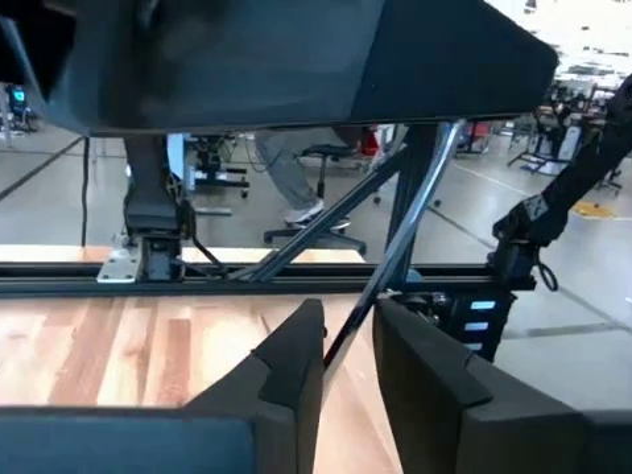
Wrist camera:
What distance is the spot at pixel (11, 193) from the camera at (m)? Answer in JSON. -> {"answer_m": 3.262}
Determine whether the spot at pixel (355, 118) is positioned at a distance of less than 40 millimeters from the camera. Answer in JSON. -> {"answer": false}
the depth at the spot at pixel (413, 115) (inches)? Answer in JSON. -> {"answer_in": 3.1}
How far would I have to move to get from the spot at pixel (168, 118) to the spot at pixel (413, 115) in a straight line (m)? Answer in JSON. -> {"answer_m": 0.044}
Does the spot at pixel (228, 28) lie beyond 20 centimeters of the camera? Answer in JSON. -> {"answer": false}
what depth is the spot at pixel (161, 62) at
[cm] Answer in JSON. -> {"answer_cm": 7.3}
